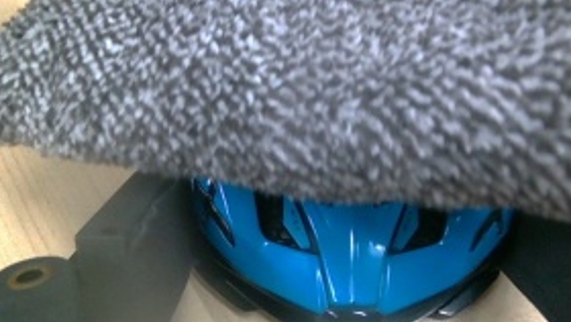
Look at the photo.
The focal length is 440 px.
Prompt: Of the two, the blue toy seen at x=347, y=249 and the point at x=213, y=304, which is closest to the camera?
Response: blue toy seen at x=347, y=249

